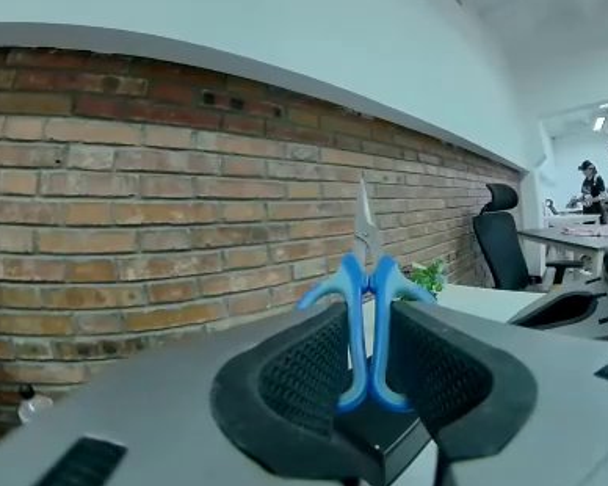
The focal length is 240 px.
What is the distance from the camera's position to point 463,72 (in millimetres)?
980

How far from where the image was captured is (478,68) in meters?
1.117

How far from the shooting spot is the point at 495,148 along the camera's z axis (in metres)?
1.202

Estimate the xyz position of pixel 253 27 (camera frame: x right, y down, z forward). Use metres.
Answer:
(-0.161, -0.509, 0.442)

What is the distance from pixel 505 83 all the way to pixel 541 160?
1.050 metres

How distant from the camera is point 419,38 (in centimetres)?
75.3

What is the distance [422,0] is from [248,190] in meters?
1.443

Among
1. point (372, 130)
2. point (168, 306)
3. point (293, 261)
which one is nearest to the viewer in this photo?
point (168, 306)

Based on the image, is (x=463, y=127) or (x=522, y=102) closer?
(x=463, y=127)

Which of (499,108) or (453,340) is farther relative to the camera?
(499,108)

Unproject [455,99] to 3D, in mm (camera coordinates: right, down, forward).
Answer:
(776, -744, 911)

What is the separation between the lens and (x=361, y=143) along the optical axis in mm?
811

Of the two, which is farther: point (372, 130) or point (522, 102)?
point (522, 102)

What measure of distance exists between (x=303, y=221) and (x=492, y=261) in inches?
42.77

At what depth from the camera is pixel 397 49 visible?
0.682 metres

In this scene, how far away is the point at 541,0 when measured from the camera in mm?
778

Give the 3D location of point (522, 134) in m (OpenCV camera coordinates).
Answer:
(2.514, -1.180, 1.776)

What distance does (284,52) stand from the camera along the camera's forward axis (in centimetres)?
49.1

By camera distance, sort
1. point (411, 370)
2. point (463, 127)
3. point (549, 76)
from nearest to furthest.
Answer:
1. point (411, 370)
2. point (463, 127)
3. point (549, 76)

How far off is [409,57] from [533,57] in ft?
9.386

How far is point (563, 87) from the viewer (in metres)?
1.252

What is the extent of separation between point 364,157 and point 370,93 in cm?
24.8

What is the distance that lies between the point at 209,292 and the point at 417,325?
60.8 centimetres
